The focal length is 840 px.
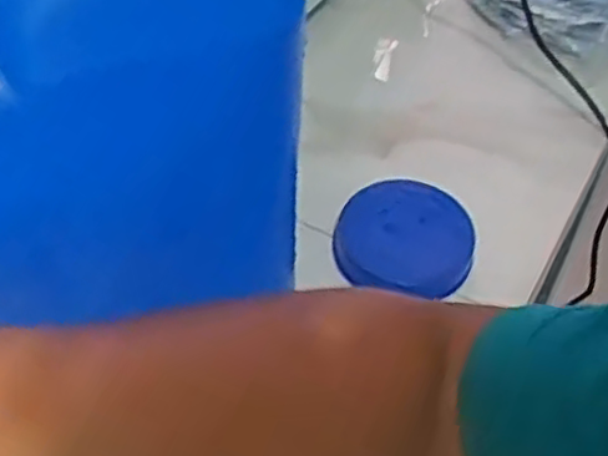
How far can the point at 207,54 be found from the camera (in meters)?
0.398

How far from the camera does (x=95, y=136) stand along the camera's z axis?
0.412m

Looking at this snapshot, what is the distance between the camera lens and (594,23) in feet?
3.006

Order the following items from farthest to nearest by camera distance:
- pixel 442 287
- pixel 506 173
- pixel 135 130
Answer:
pixel 506 173, pixel 442 287, pixel 135 130

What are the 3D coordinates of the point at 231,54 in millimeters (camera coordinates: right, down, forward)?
(-35, -82, 402)

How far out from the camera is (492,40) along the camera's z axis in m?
0.968

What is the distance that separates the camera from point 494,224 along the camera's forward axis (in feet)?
2.911

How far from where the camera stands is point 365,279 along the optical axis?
71.3cm

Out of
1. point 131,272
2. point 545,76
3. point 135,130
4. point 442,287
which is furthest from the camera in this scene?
point 545,76

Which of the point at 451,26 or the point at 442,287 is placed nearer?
the point at 442,287

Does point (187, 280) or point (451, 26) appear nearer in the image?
point (187, 280)

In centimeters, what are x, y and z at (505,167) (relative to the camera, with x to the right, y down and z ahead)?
(20.0, -6.0, 83.4)

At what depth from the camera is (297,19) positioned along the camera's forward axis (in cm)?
40.7

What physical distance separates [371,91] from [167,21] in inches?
27.24

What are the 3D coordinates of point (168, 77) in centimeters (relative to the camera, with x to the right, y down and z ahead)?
(-6.4, -7.2, 40.4)

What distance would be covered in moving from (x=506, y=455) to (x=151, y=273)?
225 millimetres

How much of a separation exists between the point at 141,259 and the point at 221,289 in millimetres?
55

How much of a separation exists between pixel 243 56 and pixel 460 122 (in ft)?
1.614

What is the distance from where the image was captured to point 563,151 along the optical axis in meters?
0.847

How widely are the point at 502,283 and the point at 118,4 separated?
0.665m

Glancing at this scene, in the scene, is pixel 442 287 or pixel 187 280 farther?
pixel 442 287

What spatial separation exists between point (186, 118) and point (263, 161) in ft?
0.187

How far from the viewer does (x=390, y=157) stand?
842mm
